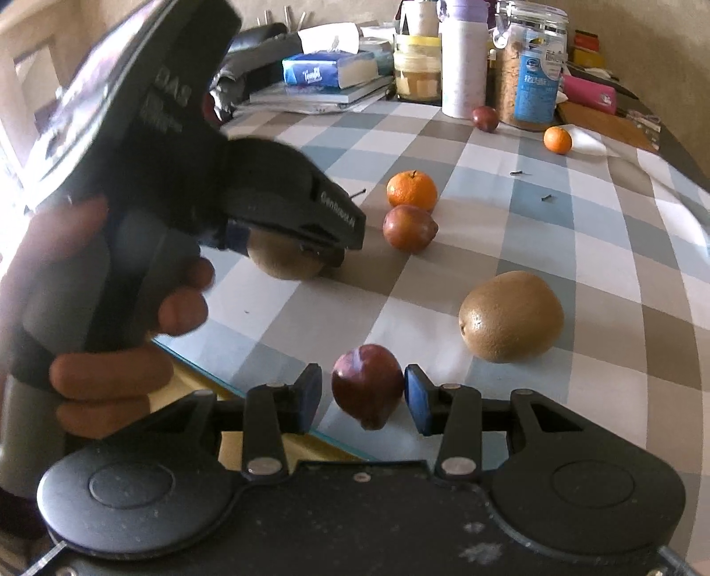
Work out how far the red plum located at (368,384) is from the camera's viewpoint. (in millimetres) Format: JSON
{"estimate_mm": 120}
